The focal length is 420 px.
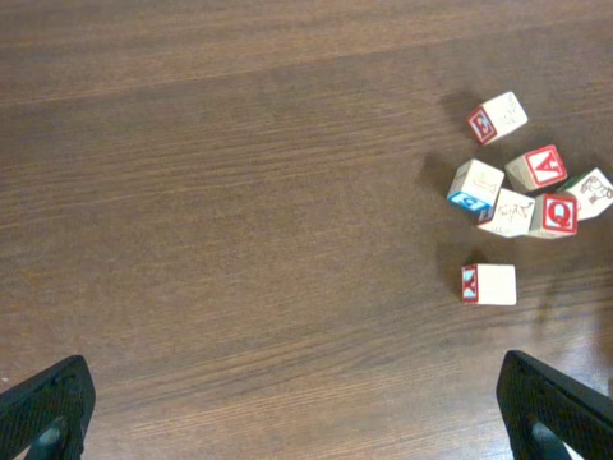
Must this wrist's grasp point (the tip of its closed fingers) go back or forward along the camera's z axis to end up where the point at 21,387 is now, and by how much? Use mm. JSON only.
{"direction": "back", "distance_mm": 21}

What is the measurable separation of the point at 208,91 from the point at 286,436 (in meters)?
0.300

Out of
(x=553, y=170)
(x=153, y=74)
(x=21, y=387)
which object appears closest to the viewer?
(x=21, y=387)

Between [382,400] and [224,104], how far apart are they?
28.7 cm

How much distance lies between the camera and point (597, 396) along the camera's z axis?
7.5 cm

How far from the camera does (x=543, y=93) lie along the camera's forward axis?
39.2 cm

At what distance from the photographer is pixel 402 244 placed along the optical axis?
1.176 feet

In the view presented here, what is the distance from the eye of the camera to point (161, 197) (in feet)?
1.153

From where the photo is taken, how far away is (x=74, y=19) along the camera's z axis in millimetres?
374

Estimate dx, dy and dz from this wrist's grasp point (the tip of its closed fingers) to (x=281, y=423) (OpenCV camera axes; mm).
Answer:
(-17, 120, 232)

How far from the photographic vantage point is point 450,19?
39.8 cm

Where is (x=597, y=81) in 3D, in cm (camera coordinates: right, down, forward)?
(27.8, -14.2, 39.8)

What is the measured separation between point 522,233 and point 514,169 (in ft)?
0.193

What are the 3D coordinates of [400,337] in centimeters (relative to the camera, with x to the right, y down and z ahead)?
(7.8, 9.0, 34.5)

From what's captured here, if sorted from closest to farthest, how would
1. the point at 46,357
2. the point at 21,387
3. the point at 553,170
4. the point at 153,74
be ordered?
1. the point at 21,387
2. the point at 46,357
3. the point at 553,170
4. the point at 153,74

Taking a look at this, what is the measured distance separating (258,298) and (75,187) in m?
0.183

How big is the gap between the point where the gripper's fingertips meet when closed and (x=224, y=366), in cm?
25.6

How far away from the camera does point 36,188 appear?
0.346 meters

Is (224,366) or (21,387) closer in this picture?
(21,387)

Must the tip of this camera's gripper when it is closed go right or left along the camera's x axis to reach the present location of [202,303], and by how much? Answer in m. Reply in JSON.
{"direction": "left", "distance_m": 0.083}

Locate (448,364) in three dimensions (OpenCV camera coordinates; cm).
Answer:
(11.8, 11.2, 34.4)

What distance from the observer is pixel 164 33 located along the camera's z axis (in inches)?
14.85

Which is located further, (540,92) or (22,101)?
(540,92)

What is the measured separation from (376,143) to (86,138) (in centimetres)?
25.5

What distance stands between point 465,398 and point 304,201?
0.210 m

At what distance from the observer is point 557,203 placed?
0.340m

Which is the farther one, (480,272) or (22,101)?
(22,101)
